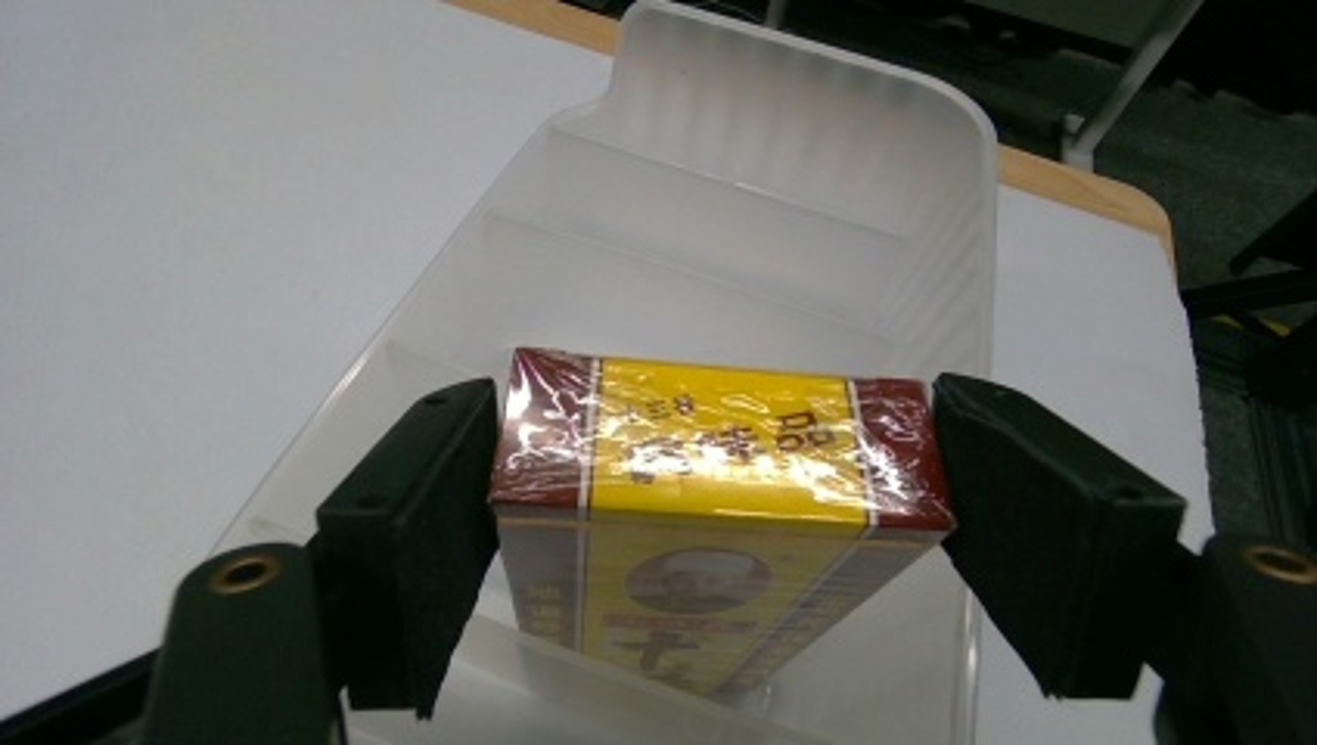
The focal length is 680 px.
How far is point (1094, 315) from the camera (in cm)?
29.8
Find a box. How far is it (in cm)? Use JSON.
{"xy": [719, 495], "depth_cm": 7.2}
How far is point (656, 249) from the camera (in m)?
0.256
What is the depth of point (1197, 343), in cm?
124.2
